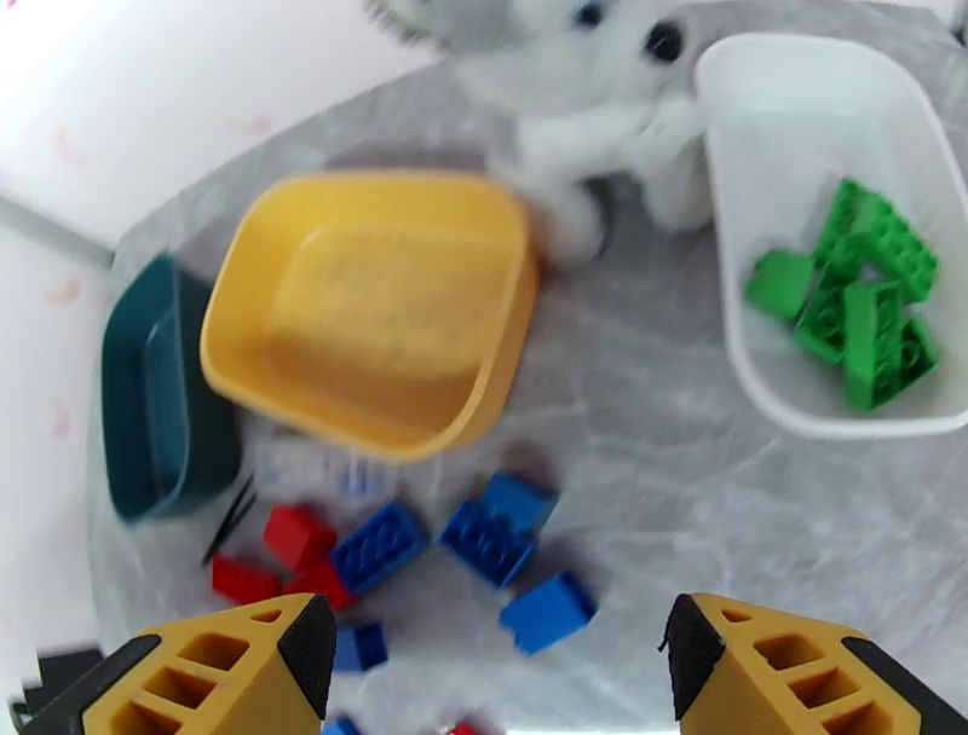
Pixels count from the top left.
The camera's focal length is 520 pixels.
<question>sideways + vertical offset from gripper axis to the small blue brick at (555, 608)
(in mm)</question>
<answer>28 mm to the right, 134 mm down</answer>
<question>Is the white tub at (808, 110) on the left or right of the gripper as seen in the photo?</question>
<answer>Right</answer>
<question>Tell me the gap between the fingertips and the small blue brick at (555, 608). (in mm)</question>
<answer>170 mm</answer>
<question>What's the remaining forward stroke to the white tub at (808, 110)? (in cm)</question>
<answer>26.4 cm</answer>
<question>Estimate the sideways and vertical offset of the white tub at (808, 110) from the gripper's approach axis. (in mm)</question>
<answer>217 mm to the right, 124 mm up</answer>
